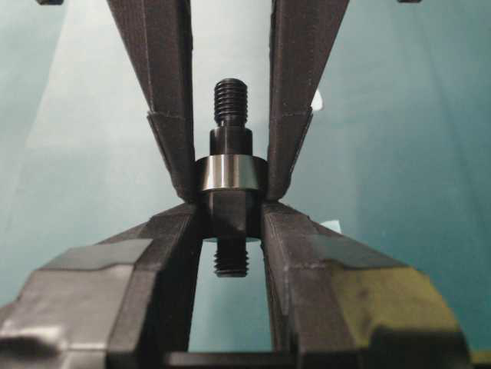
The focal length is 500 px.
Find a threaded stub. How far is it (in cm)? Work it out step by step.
Location: (231, 90)
Edges: (230, 78), (230, 124)
Apparent span = 124 - 78 = 46 px
Real span ~ 1.5 cm
Depth = focal length * real span / apparent span = 500 * 1.5 / 46 = 16.3 cm
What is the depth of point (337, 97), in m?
0.284
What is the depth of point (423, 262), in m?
0.226
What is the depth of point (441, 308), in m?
0.068
